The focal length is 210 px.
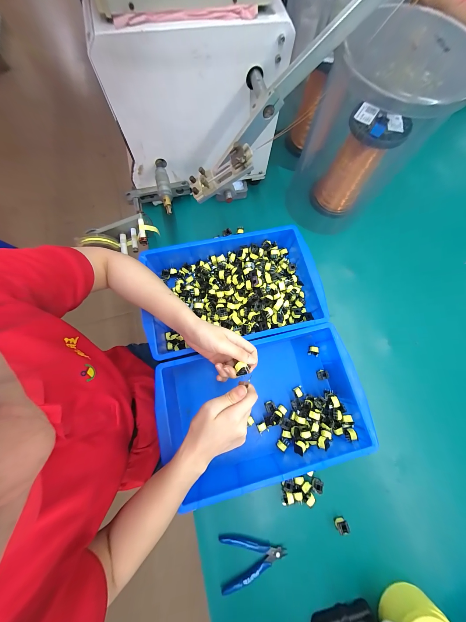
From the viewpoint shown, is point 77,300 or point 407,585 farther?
point 407,585

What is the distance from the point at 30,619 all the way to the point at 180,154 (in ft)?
2.23

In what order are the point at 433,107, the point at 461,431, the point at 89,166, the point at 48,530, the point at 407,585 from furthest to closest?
1. the point at 89,166
2. the point at 461,431
3. the point at 407,585
4. the point at 433,107
5. the point at 48,530

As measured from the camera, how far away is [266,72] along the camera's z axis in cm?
37.1

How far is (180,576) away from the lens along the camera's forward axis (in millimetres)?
1318

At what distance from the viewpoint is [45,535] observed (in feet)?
0.61

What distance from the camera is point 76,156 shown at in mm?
1405

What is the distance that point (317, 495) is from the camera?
0.39 m

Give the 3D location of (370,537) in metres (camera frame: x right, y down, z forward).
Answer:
(0.249, 0.409, 0.372)

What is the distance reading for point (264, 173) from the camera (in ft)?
1.85

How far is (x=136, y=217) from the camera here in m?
0.48

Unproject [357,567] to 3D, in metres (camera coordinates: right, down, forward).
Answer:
(0.223, 0.459, 0.369)

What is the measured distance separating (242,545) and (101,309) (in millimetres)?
1190

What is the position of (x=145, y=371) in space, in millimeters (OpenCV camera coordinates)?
(-221, 151, 518)

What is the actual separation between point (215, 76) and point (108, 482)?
65.8 cm

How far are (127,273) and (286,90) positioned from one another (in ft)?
1.32

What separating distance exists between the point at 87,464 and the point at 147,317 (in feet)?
0.76

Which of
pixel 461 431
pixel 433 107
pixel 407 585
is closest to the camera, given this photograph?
pixel 433 107

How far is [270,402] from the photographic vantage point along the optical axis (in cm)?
43.5

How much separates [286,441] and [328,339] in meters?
0.22

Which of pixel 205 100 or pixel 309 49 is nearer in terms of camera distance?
pixel 309 49

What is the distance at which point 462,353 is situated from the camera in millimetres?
565

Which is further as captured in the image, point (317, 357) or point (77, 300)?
point (317, 357)
